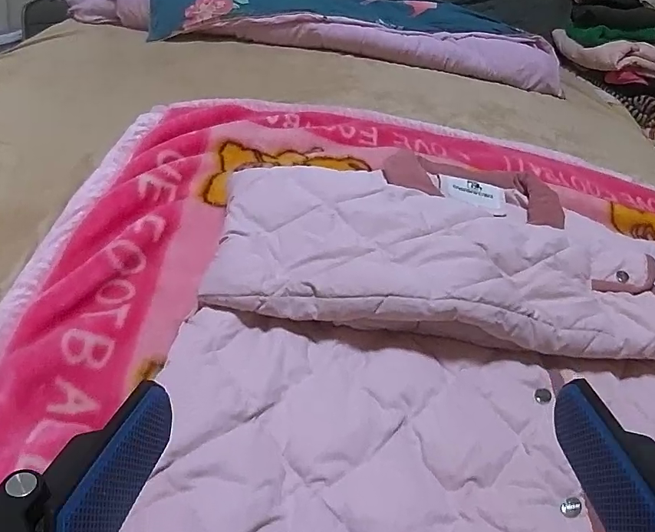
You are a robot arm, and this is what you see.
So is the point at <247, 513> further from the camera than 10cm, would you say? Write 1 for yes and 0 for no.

1

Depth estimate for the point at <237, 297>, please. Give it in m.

Looks like 0.336m.

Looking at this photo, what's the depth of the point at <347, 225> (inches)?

Close to 15.4in.

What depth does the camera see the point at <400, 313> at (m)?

Looks like 0.323m.

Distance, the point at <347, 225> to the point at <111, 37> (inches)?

About 45.1in, straight-line.

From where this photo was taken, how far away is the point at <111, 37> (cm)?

The depth is 112.4cm.

